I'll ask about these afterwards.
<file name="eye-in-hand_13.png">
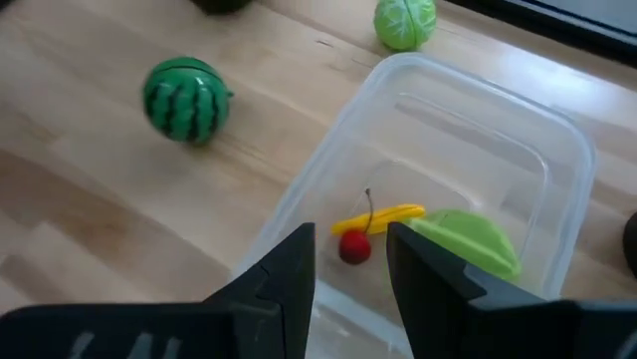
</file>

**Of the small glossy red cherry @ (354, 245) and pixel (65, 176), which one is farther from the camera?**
Between the small glossy red cherry @ (354, 245) and pixel (65, 176), the one that lies farther from the camera is pixel (65, 176).

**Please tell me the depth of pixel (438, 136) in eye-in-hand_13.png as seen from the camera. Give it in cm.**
The z-distance from the camera to pixel (438, 136) in eye-in-hand_13.png is 26.0 cm.

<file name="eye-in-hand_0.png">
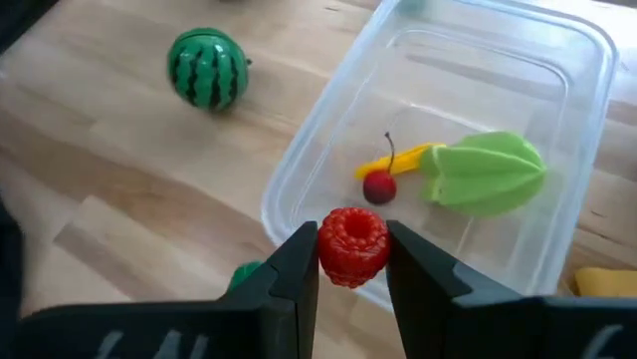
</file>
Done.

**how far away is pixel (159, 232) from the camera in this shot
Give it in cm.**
Pixel (159, 232) sits 24.3 cm from the camera.

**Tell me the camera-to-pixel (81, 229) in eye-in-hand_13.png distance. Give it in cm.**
The distance from the camera to pixel (81, 229) in eye-in-hand_13.png is 23.9 cm.

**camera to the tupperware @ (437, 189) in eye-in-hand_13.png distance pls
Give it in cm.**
The tupperware @ (437, 189) in eye-in-hand_13.png is at a depth of 24.3 cm.

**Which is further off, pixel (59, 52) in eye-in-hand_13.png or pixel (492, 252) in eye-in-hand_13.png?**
Of pixel (59, 52) in eye-in-hand_13.png and pixel (492, 252) in eye-in-hand_13.png, the one sitting further away is pixel (59, 52) in eye-in-hand_13.png.

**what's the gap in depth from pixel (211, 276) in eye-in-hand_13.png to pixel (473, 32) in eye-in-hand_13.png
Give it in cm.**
Pixel (473, 32) in eye-in-hand_13.png is more remote from the camera than pixel (211, 276) in eye-in-hand_13.png by 7.9 cm.

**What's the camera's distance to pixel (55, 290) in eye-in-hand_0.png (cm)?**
The distance from the camera to pixel (55, 290) in eye-in-hand_0.png is 23.6 cm.

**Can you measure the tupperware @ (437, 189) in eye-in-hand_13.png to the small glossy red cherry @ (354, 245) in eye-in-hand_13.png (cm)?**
The tupperware @ (437, 189) in eye-in-hand_13.png and the small glossy red cherry @ (354, 245) in eye-in-hand_13.png sit about 7.8 cm from each other.

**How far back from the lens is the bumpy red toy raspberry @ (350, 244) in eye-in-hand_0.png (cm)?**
Looking through the camera, the bumpy red toy raspberry @ (350, 244) in eye-in-hand_0.png is about 9.2 cm away.

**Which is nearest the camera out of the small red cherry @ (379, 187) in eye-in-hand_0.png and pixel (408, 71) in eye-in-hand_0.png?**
Of the two, the small red cherry @ (379, 187) in eye-in-hand_0.png and pixel (408, 71) in eye-in-hand_0.png, the one nearest the camera is the small red cherry @ (379, 187) in eye-in-hand_0.png.

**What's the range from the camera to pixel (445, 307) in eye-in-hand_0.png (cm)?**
Pixel (445, 307) in eye-in-hand_0.png has a depth from the camera of 6.2 cm.

